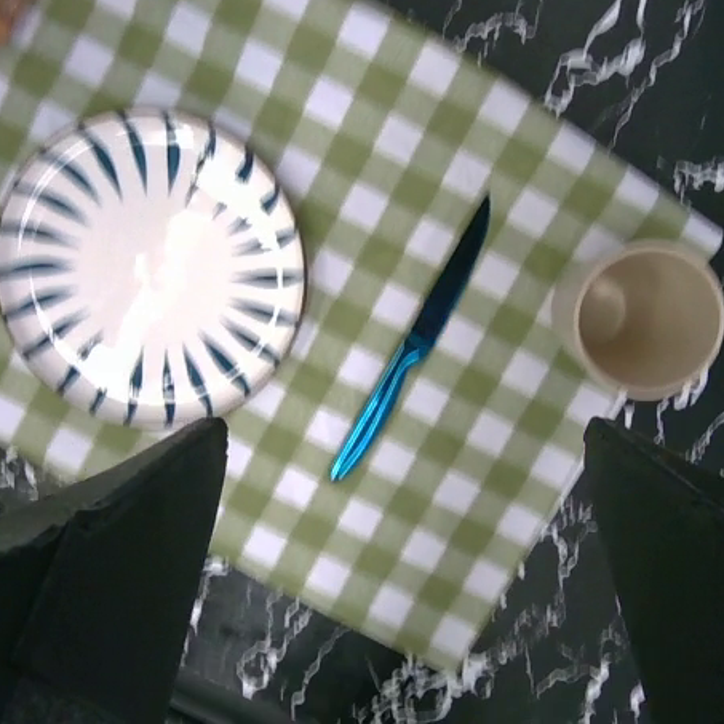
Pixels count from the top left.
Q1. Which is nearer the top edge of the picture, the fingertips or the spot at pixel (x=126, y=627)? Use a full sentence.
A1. The fingertips are nearer the top of the picture than the spot at pixel (x=126, y=627).

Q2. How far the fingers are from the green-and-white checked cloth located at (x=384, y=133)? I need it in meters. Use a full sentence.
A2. The gap between the jaw tips and the green-and-white checked cloth located at (x=384, y=133) is about 0.30 m.

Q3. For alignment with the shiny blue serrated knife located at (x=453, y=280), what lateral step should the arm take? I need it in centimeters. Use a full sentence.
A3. The horizontal offset in the image from the tool tip to the shiny blue serrated knife located at (x=453, y=280) is 3 cm right.

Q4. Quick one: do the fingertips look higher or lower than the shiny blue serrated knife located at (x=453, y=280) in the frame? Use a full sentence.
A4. In the frame, the fingertips appear lower than the shiny blue serrated knife located at (x=453, y=280).

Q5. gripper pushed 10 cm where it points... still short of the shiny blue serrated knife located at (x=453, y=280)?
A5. Yep.

